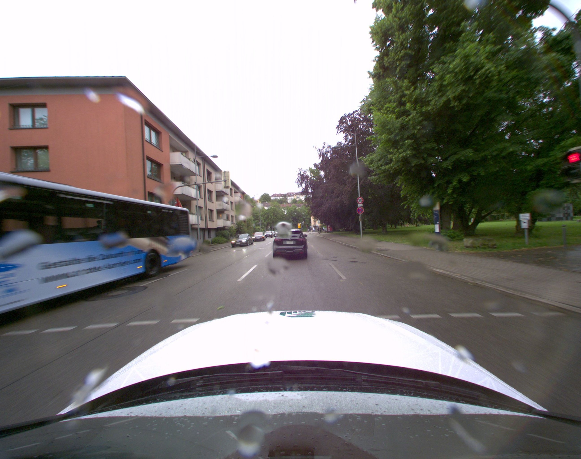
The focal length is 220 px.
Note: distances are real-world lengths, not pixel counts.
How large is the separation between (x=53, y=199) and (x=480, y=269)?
12.0 metres

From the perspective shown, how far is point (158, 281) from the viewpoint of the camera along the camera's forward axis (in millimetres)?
7501

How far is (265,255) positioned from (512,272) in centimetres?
1044

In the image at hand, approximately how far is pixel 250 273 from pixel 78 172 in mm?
15239

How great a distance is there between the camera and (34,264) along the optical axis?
4.61 metres

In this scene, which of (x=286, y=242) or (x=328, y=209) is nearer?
(x=286, y=242)

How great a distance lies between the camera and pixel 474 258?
877 cm

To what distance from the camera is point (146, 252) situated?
8065 mm

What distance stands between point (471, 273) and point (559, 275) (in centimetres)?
187

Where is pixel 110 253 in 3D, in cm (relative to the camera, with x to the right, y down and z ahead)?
(-547, 74, 646)

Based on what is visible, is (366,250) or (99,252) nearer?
(99,252)

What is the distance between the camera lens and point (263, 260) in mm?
11140

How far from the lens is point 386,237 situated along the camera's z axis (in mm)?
22740

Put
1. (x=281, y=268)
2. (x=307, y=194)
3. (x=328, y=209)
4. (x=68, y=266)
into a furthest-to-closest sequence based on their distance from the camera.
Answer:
(x=307, y=194) → (x=328, y=209) → (x=281, y=268) → (x=68, y=266)

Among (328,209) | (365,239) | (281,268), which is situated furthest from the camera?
(328,209)

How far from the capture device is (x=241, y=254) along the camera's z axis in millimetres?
15009

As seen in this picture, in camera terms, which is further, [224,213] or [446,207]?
[224,213]

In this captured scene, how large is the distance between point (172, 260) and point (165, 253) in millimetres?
599

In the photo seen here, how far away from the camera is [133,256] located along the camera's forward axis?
24.2ft

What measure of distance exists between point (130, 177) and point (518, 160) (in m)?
23.9

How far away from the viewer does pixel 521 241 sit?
11715 mm

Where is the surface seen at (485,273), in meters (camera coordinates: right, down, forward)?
(5.65, 1.32, 6.43)

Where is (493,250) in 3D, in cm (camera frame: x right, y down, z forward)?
(910, 100, 993)
